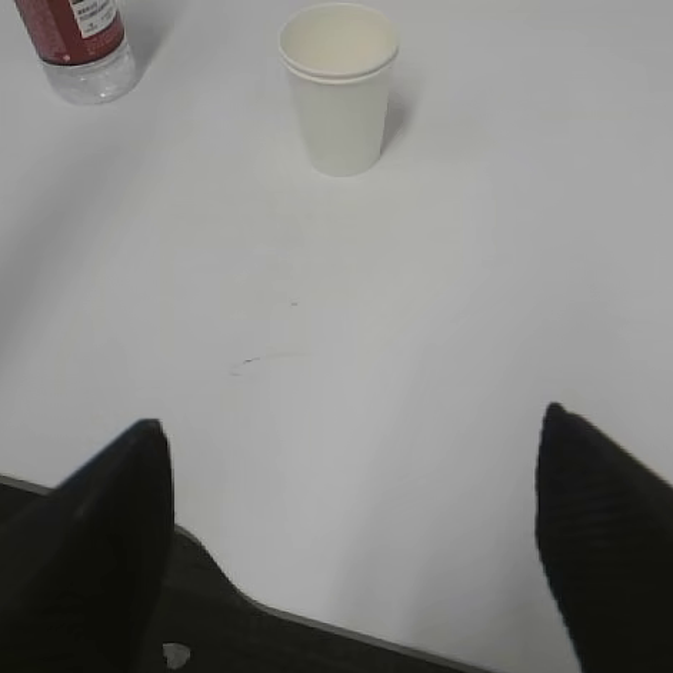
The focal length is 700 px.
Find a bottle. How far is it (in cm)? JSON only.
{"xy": [76, 35], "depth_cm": 47.3}
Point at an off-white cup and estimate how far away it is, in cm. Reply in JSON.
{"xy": [339, 49], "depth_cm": 45.8}
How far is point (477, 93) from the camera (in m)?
0.541
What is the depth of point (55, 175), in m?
0.494
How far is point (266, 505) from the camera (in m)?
0.357
